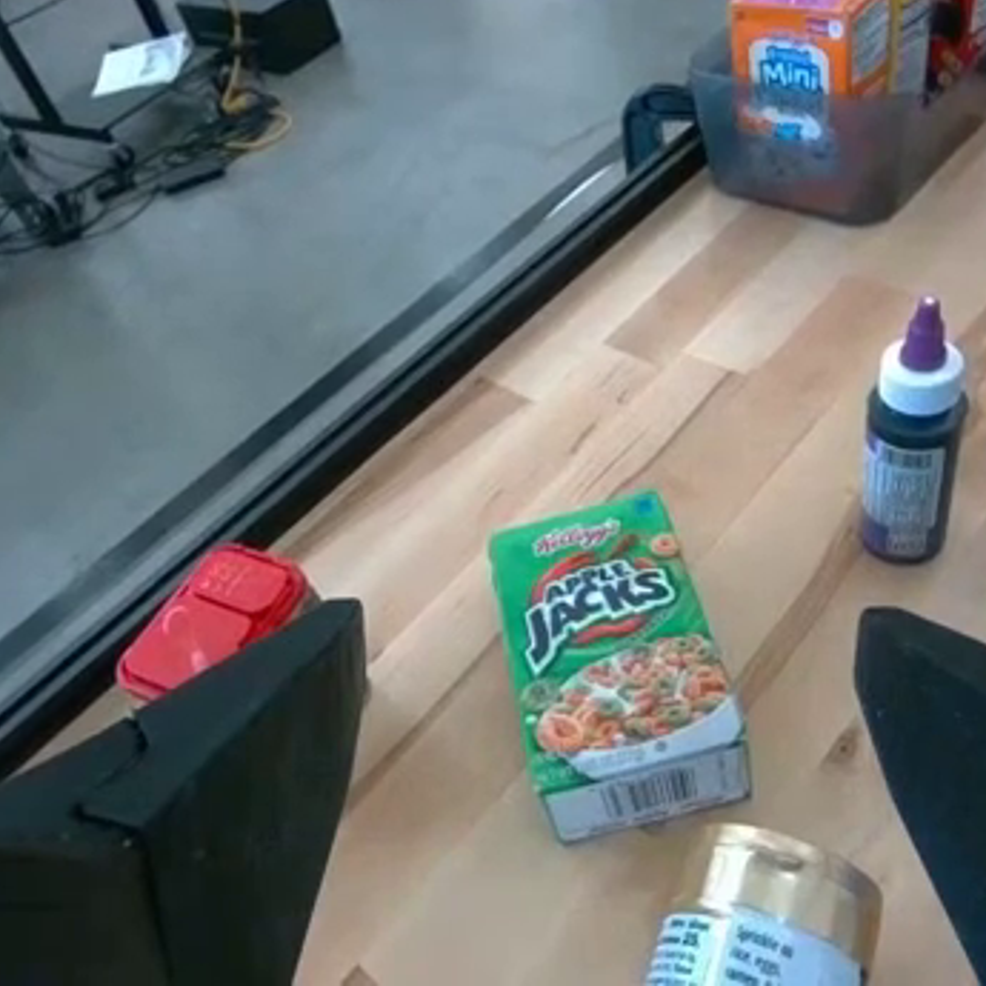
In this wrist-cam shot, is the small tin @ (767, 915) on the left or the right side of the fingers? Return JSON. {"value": "right"}
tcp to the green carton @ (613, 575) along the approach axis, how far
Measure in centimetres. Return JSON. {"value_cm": 22.6}
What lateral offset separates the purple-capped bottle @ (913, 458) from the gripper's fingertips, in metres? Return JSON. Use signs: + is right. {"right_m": 0.128}
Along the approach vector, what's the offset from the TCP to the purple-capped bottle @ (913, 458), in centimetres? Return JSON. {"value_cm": 22.1}
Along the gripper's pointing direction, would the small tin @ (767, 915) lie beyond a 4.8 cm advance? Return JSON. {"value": true}
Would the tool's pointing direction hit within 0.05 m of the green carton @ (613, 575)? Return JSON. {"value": false}
